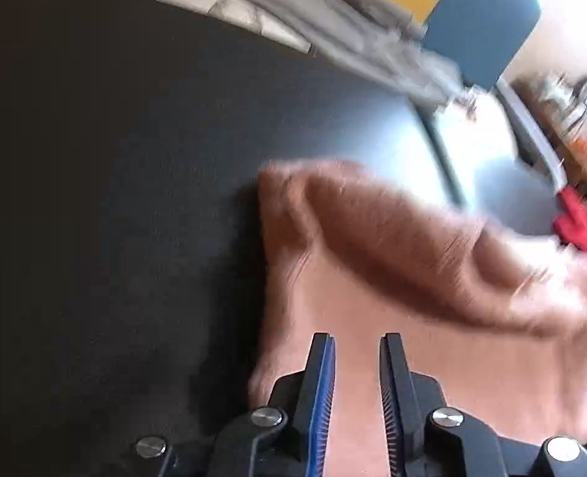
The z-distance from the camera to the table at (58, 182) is 20.6 cm.
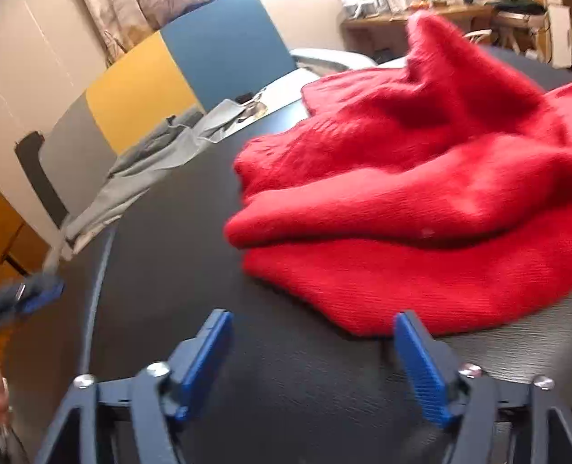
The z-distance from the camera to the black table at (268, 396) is 15.9 cm.
